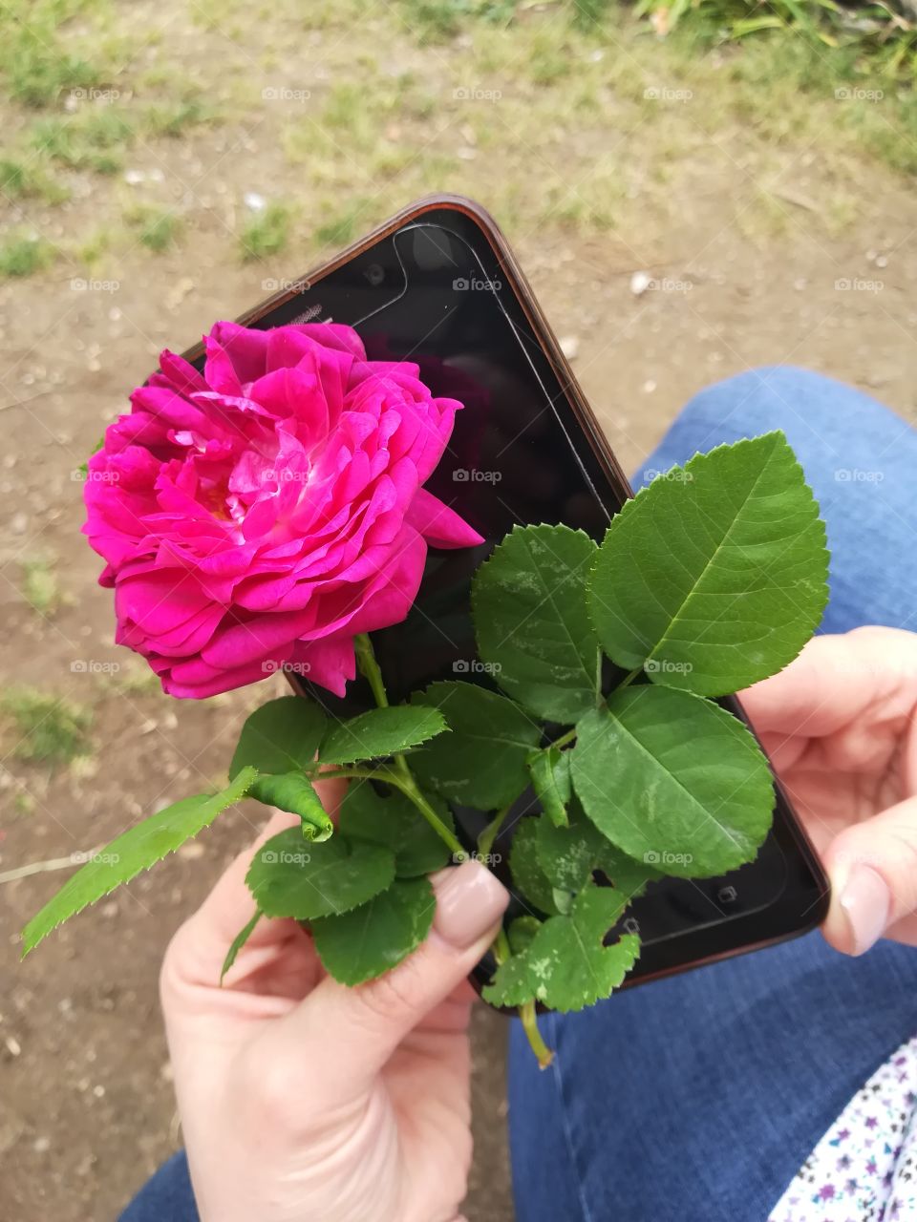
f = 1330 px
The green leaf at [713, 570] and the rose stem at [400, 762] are seven centimetres apart.
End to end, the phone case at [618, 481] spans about sixteen centimetres.
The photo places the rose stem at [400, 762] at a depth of twenty-four centimetres.
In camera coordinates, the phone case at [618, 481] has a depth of twenty-six centimetres.
